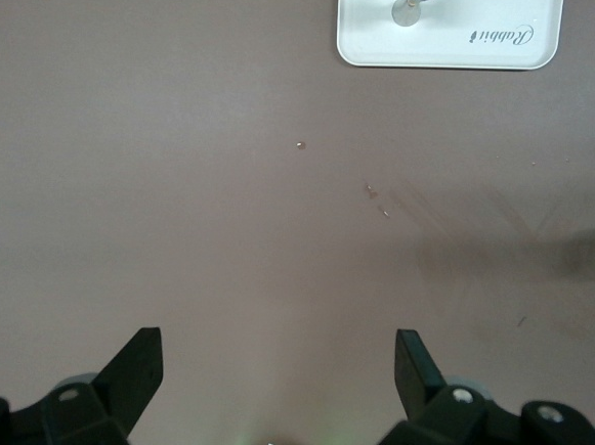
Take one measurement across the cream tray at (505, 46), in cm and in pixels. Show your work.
Real size ≈ 31.3 cm
Opposite edges: (337, 12), (561, 12)
Size in pixels = 561 - 337 = 224 px
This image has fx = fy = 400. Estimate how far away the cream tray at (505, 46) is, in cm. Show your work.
Depth = focal length * real size / size in pixels = 400 * 31.3 / 224 = 55.9 cm
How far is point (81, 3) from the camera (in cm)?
59.1
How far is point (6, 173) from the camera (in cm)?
64.0
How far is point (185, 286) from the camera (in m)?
0.65
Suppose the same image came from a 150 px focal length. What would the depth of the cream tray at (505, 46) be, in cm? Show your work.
Depth = focal length * real size / size in pixels = 150 * 31.3 / 224 = 21.0 cm
